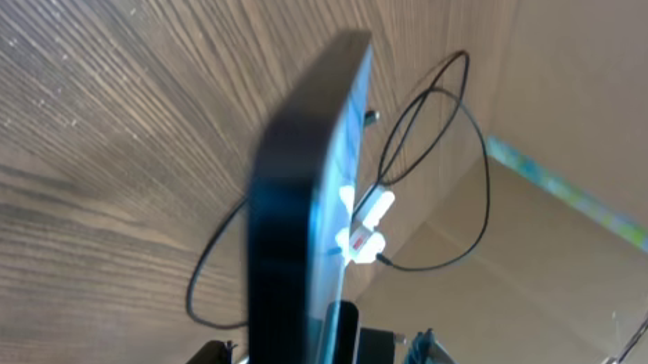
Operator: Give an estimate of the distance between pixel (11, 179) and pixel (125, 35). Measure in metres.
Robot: 0.101 metres.
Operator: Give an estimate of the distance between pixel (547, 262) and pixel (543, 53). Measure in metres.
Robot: 0.437 metres.
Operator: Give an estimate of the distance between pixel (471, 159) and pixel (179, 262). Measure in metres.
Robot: 0.770 metres.
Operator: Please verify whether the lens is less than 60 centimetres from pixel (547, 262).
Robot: Nope.
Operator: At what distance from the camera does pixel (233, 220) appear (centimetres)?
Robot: 42.8 centimetres.
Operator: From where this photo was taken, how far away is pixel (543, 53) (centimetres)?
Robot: 71.1 centimetres.
